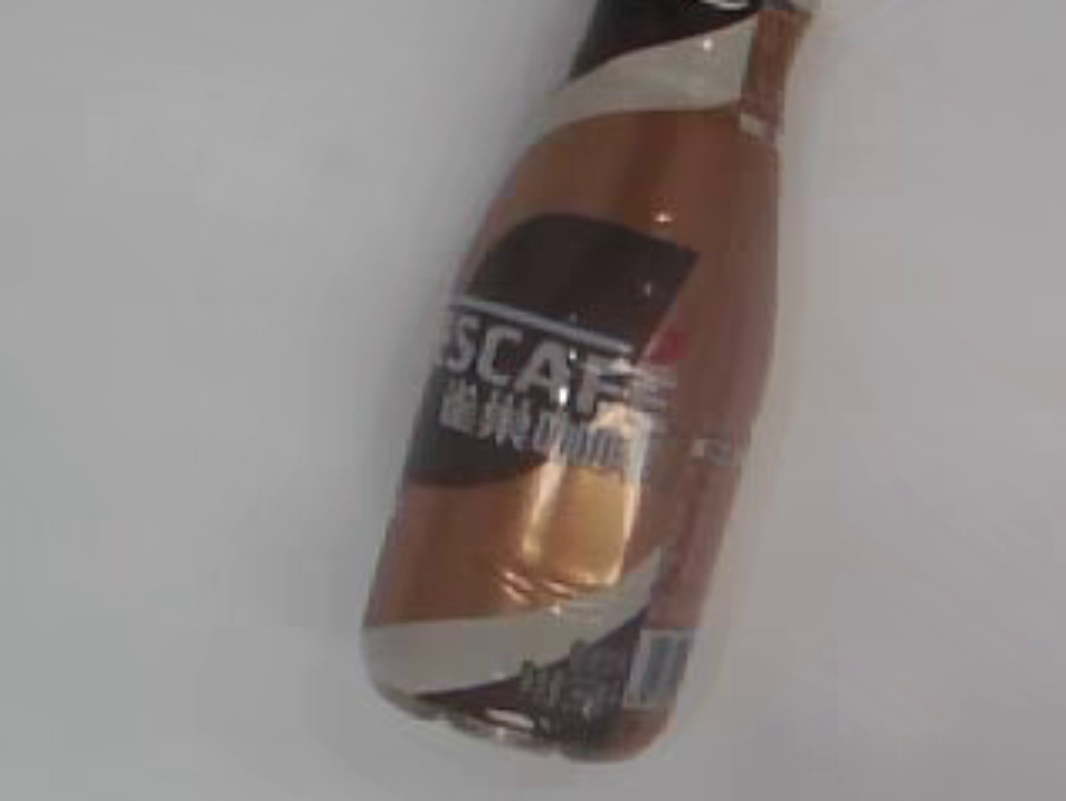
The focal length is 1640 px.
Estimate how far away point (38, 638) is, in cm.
32.4
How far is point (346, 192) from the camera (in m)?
0.313
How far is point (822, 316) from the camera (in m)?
0.320
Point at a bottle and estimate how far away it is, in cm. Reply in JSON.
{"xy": [605, 343], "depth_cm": 26.3}
